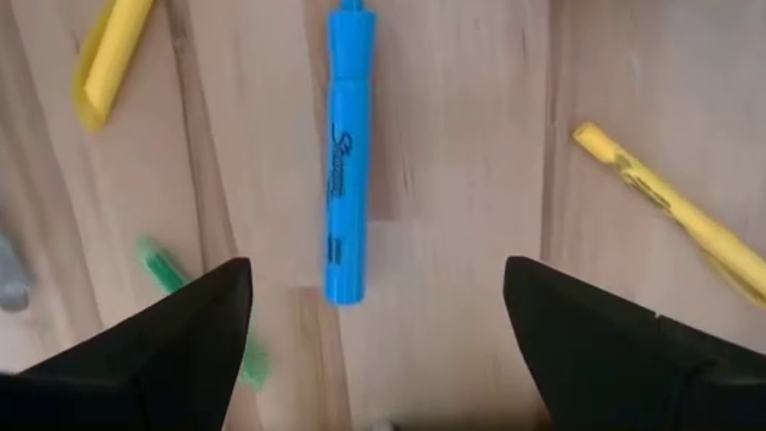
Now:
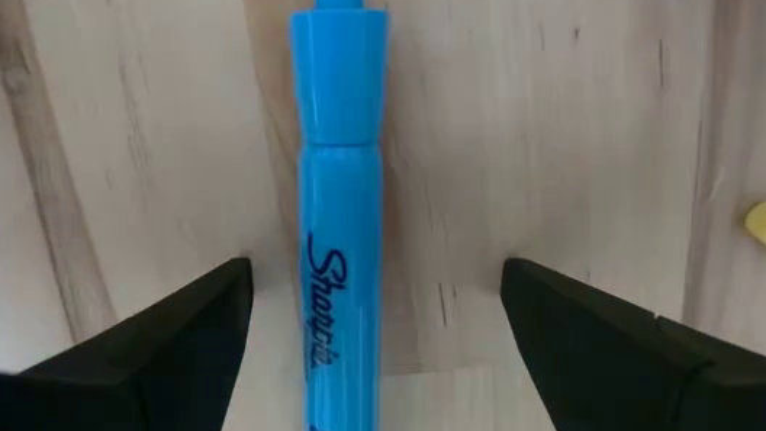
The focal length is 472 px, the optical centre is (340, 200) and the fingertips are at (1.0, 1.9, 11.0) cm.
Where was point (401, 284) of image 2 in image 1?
[381, 166]
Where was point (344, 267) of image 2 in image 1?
[350, 142]
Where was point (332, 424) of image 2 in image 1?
[341, 234]
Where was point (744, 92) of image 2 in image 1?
[569, 65]
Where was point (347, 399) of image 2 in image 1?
[350, 219]
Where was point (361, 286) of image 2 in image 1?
[360, 155]
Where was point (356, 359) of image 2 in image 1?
[354, 196]
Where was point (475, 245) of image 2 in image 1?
[422, 144]
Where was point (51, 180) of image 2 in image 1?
[193, 98]
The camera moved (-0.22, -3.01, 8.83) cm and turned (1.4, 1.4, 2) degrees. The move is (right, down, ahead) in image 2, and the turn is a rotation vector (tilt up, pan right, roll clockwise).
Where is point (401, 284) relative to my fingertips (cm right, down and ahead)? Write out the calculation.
In image 1: (381, 166)
Lens distortion: small
Without the rotation = (381, 166) rotated by (-1.4, -1.4, -2) degrees = (368, 176)
Disparity in y = 176 - 284 = -108 px
Pixels from centre = 176 - 200 = -24 px
Depth = (focal length × move down - pixels from centre × move ahead) / disparity = (472 × (-3.01) - (-24) × 8.83) / (-108) = (-1420.72 - (-211.92)) / (-108) = -1208.8 / (-108) = 11.2 cm
Right of the camera = (x - centre x) × depth / focal length = (401 - 340) × 11.2 / 472 = 1.4 cm
Down from the camera = (y - centre y) × depth / focal length = (284 - 200) × 11.2 / 472 = 2.0 cm
From the fingertips = (right, down, depth) - fingertips = (1.4, 2.0, 11.2) - (1.0, 1.9, 11.0) = (0.4, 0.1, 0.2) cm
If I closed now, would that point be between the fingertips? yes
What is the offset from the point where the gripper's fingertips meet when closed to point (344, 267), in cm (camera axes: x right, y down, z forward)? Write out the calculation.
In image 1: (350, 142)
Lens distortion: small
Without the rotation = (350, 142) rotated by (-1.4, -1.4, -2) degrees = (337, 154)
Disparity in y = 154 - 267 = -113 px
Pixels from centre = 154 - 200 = -46 px
Depth = (focal length × move down - pixels from centre × move ahead) / disparity = (472 × (-3.01) - (-46) × 8.83) / (-113) = (-1420.72 - (-406.18)) / (-113) = -1014.54 / (-113) = 9.0 cm
Right of the camera = (x - centre x) × depth / focal length = (344 - 340) × 9.0 / 472 = 0.1 cm
Down from the camera = (y - centre y) × depth / focal length = (267 - 200) × 9.0 / 472 = 1.3 cm
From the fingertips = (right, down, depth) - fingertips = (0.1, 1.3, 9.0) - (1.0, 1.9, 11.0) = (-0.9, -0.6, -2.0) cm
If I closed now, would that point be between the fingertips? maybe
